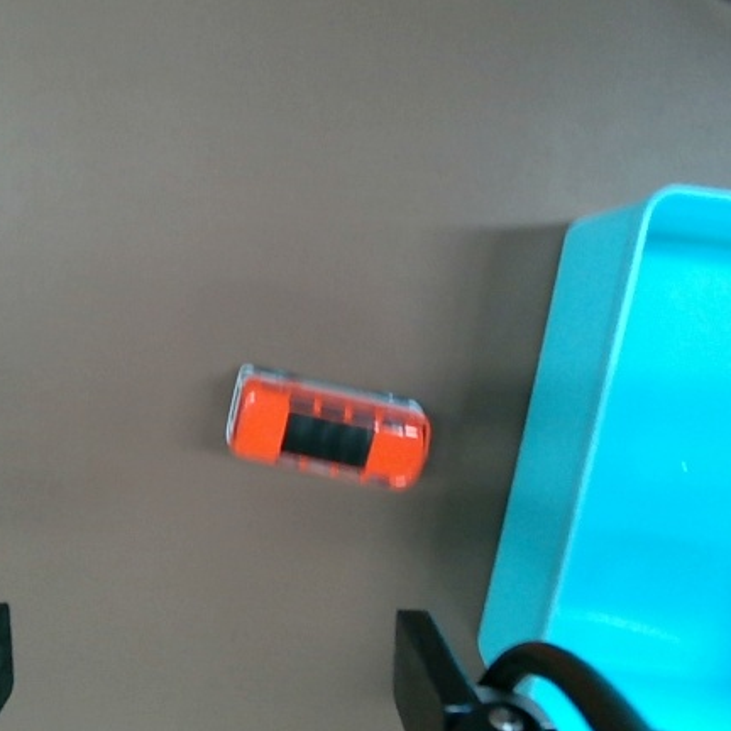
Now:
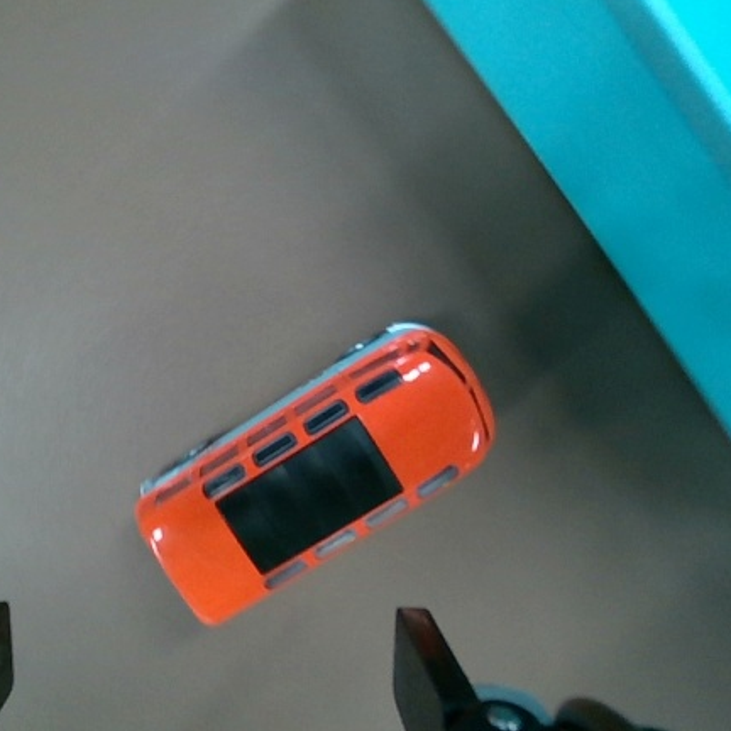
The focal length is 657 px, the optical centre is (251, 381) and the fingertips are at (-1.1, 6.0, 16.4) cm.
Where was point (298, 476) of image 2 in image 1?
[332, 431]
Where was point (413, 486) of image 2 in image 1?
[367, 474]
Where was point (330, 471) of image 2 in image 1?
[345, 440]
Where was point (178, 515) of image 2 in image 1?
[267, 399]
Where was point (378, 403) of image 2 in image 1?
[385, 432]
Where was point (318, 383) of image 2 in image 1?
[368, 400]
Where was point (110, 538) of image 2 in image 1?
[201, 378]
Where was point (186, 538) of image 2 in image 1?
[262, 411]
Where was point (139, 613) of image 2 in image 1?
[184, 420]
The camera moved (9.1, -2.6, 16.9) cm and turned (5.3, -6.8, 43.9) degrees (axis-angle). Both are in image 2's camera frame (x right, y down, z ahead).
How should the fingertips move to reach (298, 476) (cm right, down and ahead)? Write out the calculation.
Same point in image 1: (332, 431)
Lens distortion: small
Corrected for the turn = (332, 431) rotated by (-5.3, 6.8, -43.9) degrees = (441, 387)
Shift in x = 441 − 298 = 143 px
Pixels from centre = 441 − 251 = 190 px
Depth = (focal length × move right − pixels from centre × move ahead) ÷ shift = (657 × 9.1 − 190 × 16.9) ÷ 143 = (5978.7 − 3211) ÷ 143 = 2767.7 ÷ 143 = 19.4 cm
Right of the camera = (x − centre x) × depth ÷ focal length = (298 − 251) × 19.4 ÷ 657 = 1.4 cm
Down from the camera = (y − centre y) × depth ÷ focal length = (476 − 381) × 19.4 ÷ 657 = 2.8 cm
From the fingertips = (right, down, depth) − fingertips = (1.4, 2.8, 19.4) − (-1.1, 6.0, 16.4) = (2.5, -3.2, 3.0) cm
Between the fingers? no
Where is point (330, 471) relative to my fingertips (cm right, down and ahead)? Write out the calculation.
Same point in image 1: (345, 440)
Lens distortion: small
Corrected for the turn = (345, 440) rotated by (-5.3, 6.8, -43.9) degrees = (458, 384)
Shift in x = 458 − 330 = 128 px
Pixels from centre = 458 − 251 = 207 px
Depth = (focal length × move right − pixels from centre × move ahead) ÷ shift = (657 × 9.1 − 207 × 16.9) ÷ 128 = (5978.7 − 3498.3) ÷ 128 = 2480.4 ÷ 128 = 19.4 cm
Right of the camera = (x − centre x) × depth ÷ focal length = (330 − 251) × 19.4 ÷ 657 = 2.3 cm
Down from the camera = (y − centre y) × depth ÷ focal length = (471 − 381) × 19.4 ÷ 657 = 2.7 cm
From the fingertips = (right, down, depth) − fingertips = (2.3, 2.7, 19.4) − (-1.1, 6.0, 16.4) = (3.4, -3.3, 3.0) cm
Between the fingers? no
